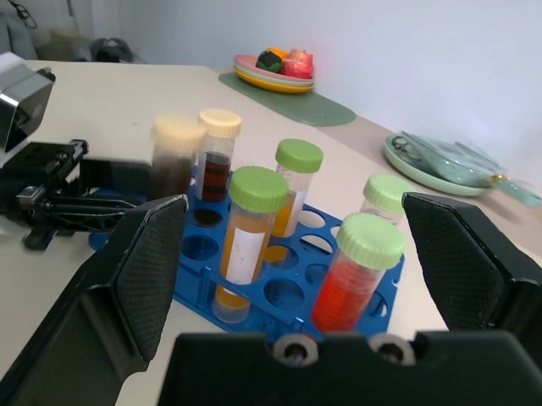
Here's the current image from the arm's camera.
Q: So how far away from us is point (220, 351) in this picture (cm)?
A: 4.9 centimeters
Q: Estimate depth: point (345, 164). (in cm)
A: 52.8 centimeters
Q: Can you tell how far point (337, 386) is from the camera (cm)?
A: 4.3 centimeters
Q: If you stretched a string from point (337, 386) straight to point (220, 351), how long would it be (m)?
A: 0.017 meters
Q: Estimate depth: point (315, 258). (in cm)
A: 26.2 centimeters
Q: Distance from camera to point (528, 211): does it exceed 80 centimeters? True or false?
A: false
